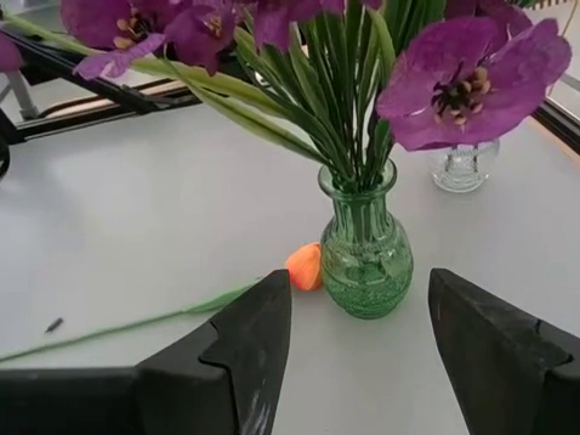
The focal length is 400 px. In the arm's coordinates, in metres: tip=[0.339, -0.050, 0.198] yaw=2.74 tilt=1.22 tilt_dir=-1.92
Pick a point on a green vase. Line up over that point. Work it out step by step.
Green vase: at (364, 260)
Spot straight below the gripper: below the picture
Gap right in the picture ≈ -0.001 m
Gap up in the picture ≈ 0.121 m
Picture right, in the arm's axes = (cos(yaw), sin(yaw)) = (cos(2.74), sin(2.74)) = (-0.920, 0.391)
Picture up, in the arm's axes = (-sin(yaw), cos(yaw)) = (-0.391, -0.920)
Move = gap right × picture right + gap up × picture up = -0.001 × (-0.920, 0.391) + 0.121 × (-0.391, -0.920) = (-0.046, -0.112) m
Goal = tip + move = (0.339, -0.050) + (-0.046, -0.112) = (0.293, -0.162) m
Distance to move = √((-0.046)² + (-0.112)²) = 0.121 m
Lined up already (within 0.02 m)? 0.121 ≥ 0.02, so no
